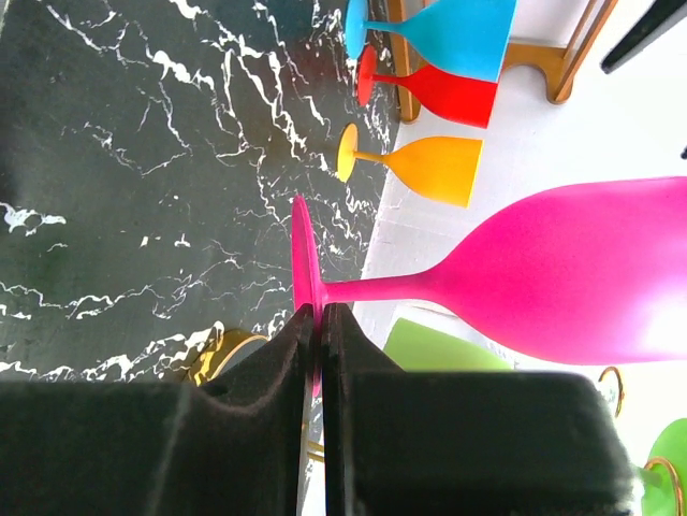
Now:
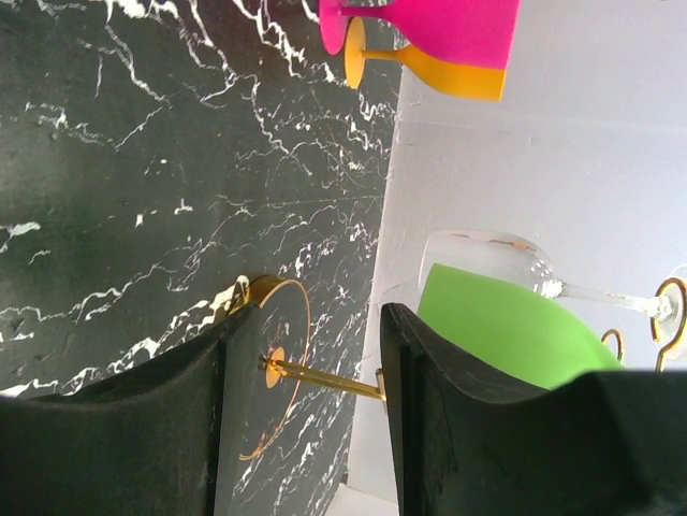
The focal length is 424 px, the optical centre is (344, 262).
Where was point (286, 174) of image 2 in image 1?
[274, 239]
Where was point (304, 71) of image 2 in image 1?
[303, 156]
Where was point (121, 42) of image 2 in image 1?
[167, 96]
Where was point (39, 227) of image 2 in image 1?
[64, 222]
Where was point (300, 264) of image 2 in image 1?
[272, 328]
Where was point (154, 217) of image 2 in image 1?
[156, 243]
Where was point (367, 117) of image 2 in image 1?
[351, 209]
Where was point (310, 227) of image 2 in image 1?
[287, 295]
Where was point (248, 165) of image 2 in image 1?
[244, 221]
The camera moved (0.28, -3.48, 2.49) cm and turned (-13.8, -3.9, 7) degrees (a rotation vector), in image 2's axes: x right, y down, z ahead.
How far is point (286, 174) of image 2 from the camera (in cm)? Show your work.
Match in image 1: (274, 239)
Lens distortion: small
Corrected for the turn = (274, 239) rotated by (13.8, 3.9, -7) degrees = (292, 141)
Disparity in y = 141 - 174 = -33 px
Pixels from centre = 141 - 262 = -121 px
Depth = (focal length * move down - pixels from centre * move ahead) / disparity = (424 * (-3.48) - (-121) * 2.49) / (-33) = (-1475.52 - (-301.29)) / (-33) = -1174.23 / (-33) = 35.6 cm
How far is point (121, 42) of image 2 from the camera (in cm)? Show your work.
Match in image 1: (167, 96)
Lens distortion: small
Corrected for the turn = (167, 96) rotated by (13.8, 3.9, -7) degrees = (153, -4)
Disparity in y = -4 - 42 = -46 px
Pixels from centre = -4 - 262 = -266 px
Depth = (focal length * move down - pixels from centre * move ahead) / disparity = (424 * (-3.48) - (-266) * 2.49) / (-46) = (-1475.52 - (-662.34)) / (-46) = -813.18 / (-46) = 17.7 cm
